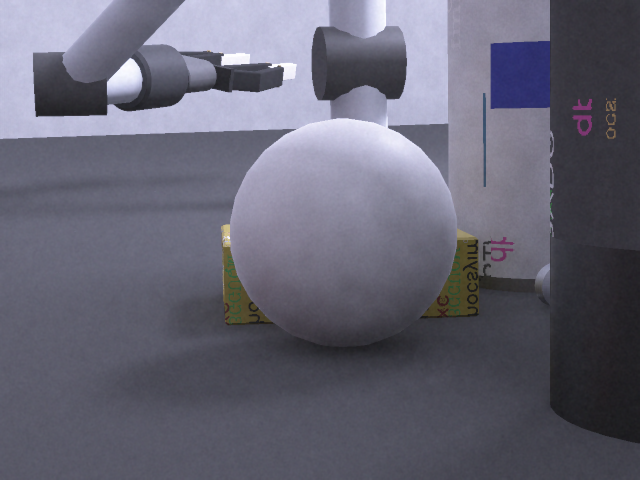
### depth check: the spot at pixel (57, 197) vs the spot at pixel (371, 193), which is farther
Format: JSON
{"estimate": "spot at pixel (57, 197)"}

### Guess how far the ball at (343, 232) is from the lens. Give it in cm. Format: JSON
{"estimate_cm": 31.3}

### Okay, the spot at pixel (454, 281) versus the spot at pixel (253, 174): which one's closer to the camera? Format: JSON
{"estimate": "spot at pixel (253, 174)"}

